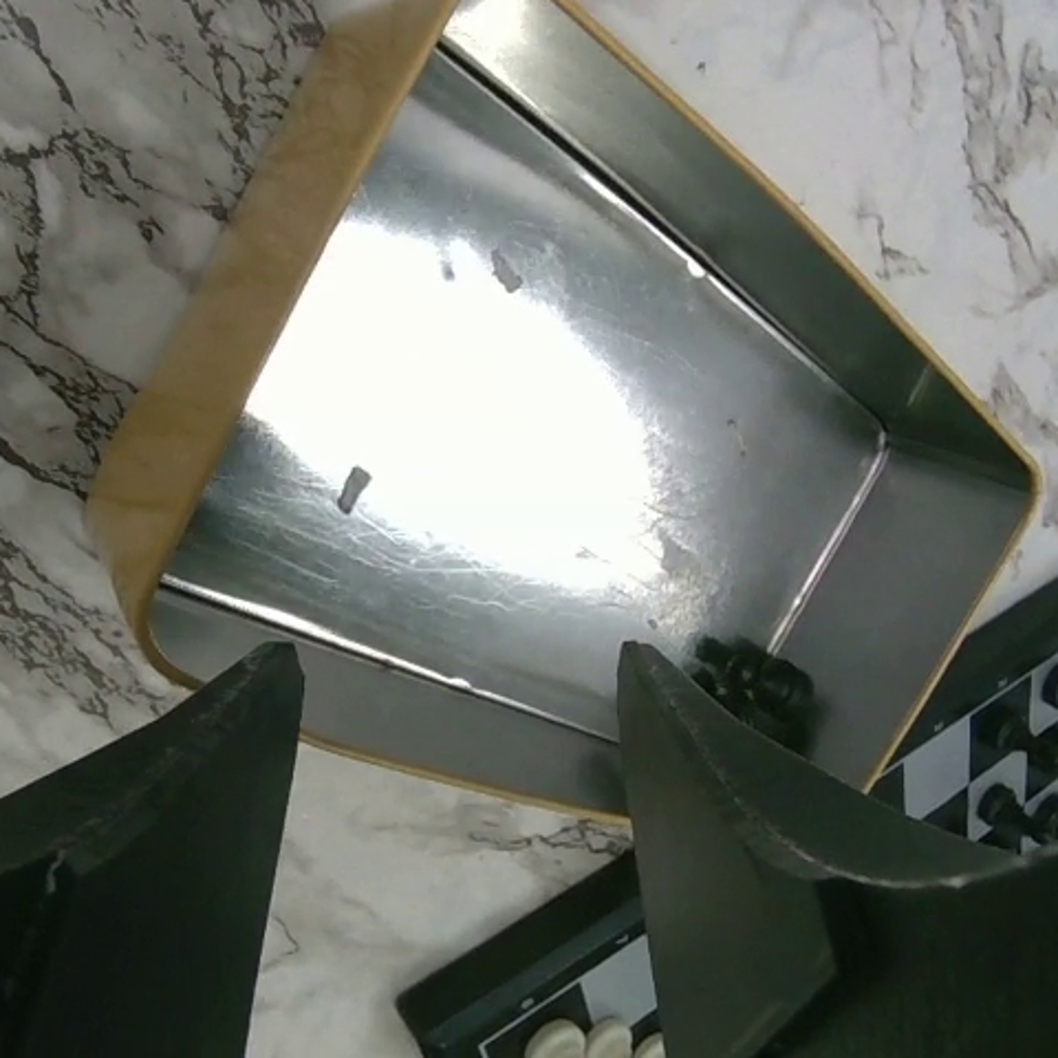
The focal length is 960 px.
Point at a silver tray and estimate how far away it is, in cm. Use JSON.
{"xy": [607, 435], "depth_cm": 22.7}
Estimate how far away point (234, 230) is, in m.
0.168
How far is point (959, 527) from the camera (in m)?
0.252
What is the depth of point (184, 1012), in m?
0.090
